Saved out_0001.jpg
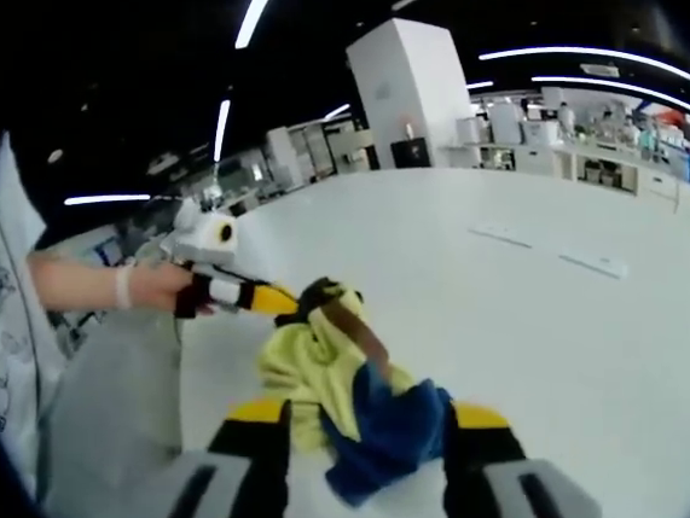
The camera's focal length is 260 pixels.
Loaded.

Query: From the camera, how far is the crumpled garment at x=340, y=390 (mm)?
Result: 175 millimeters
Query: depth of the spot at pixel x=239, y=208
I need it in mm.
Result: 5329 millimeters
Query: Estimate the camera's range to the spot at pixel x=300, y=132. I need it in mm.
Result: 5690 millimeters
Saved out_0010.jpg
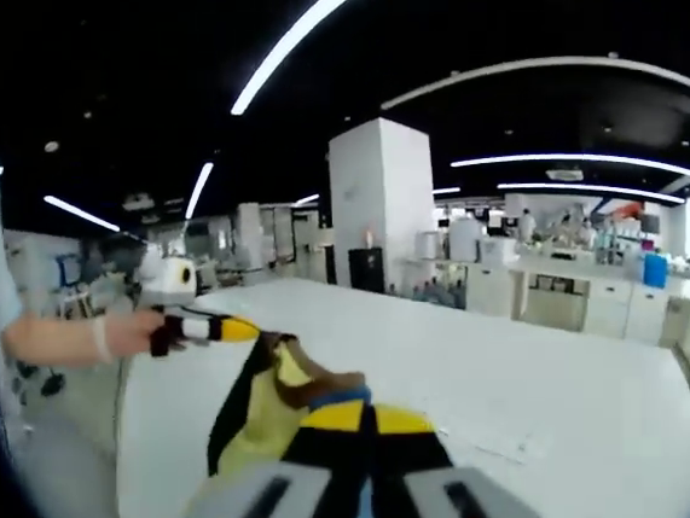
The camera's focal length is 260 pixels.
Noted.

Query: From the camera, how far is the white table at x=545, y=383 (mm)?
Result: 390 millimeters
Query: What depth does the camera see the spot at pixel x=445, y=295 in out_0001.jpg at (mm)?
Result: 313 millimeters
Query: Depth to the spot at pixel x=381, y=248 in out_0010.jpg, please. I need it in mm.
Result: 2933 millimeters
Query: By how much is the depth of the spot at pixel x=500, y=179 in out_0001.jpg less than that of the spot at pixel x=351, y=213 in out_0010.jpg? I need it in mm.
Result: 2619 millimeters
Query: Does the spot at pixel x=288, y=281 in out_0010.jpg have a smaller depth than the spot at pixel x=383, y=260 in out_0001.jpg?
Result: No
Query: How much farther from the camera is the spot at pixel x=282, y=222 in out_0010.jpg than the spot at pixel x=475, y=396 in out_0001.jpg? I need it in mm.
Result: 6228 millimeters
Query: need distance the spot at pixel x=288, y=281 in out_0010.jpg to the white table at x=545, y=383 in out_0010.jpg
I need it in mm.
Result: 1738 millimeters
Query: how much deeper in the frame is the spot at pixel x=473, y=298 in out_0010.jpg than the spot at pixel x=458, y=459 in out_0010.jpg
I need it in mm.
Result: 1944 millimeters
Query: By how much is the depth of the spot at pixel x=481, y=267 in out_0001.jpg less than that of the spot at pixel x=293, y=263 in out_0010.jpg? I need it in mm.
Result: 6085 millimeters
